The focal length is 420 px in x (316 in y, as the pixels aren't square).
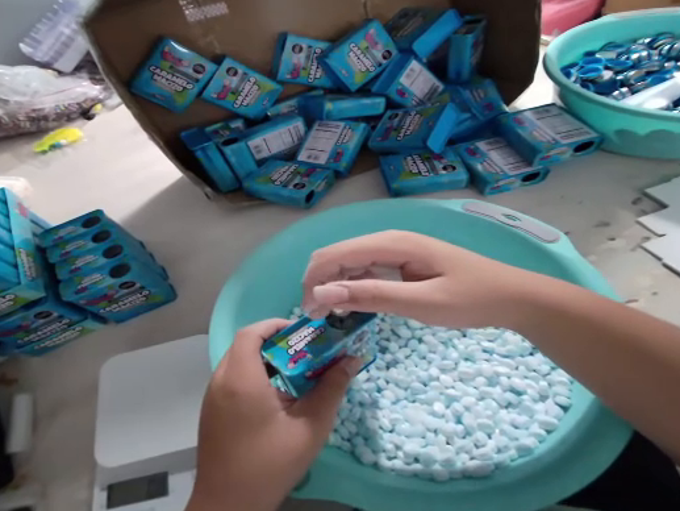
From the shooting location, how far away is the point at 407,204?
401mm

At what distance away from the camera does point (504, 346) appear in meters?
0.392

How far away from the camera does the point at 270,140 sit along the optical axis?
1.810 feet

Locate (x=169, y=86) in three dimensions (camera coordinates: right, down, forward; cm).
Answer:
(-21.9, -29.0, 49.1)

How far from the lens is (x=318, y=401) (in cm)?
27.5

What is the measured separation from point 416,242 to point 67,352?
1.505ft

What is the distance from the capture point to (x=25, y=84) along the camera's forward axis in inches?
25.59

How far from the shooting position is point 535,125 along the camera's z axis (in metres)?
0.515

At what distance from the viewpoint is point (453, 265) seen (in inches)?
8.97

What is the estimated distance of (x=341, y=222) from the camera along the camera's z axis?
1.298ft

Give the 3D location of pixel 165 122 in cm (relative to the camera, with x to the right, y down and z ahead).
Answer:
(-24.5, -24.9, 54.5)

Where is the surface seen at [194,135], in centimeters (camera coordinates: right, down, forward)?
(-19.7, -21.6, 52.8)

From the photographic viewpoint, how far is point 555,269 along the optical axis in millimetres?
359

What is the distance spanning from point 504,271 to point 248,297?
0.713 feet

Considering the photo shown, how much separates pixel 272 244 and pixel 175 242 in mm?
234
